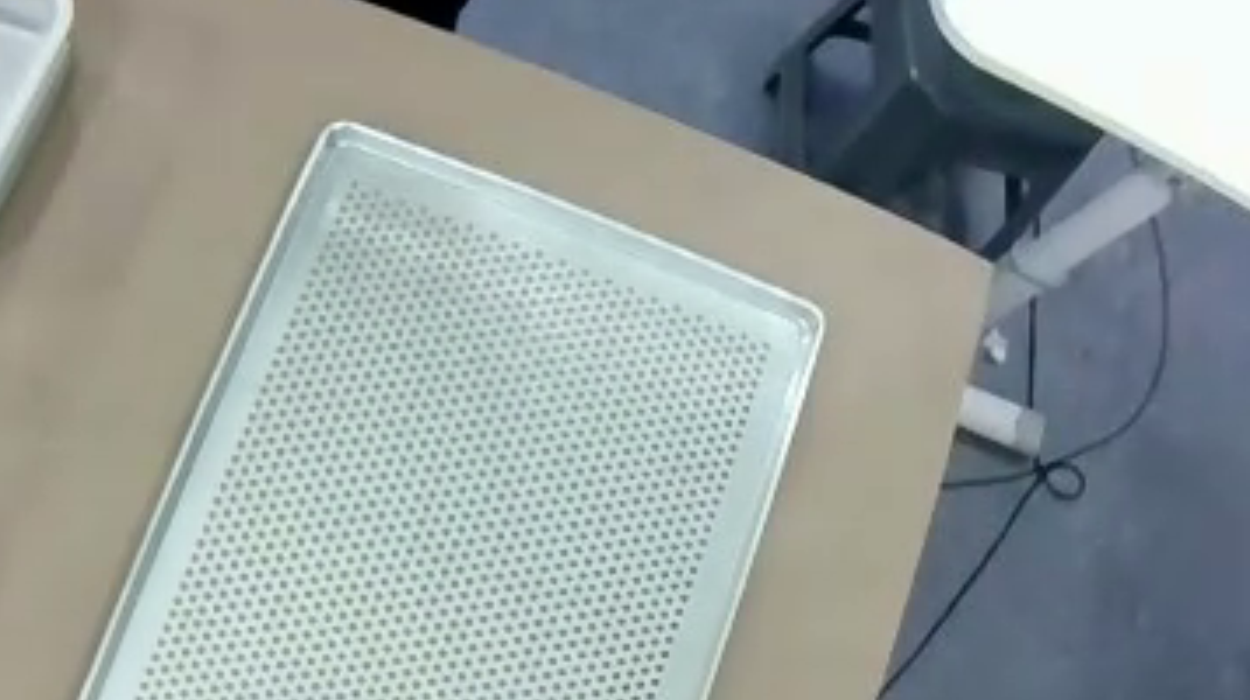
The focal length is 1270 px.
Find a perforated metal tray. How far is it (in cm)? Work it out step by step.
Location: (407, 663)
Opposite edges: (178, 457), (715, 661)
Apparent span = √((715 − 178)² + (661 − 457)²) = 574 px
True span ≈ 30.7 cm
Depth = focal length × true span / apparent span = 1270 × 30.7 / 574 = 67.9 cm
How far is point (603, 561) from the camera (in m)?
0.676
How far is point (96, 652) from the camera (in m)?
0.631
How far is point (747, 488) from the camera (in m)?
0.689
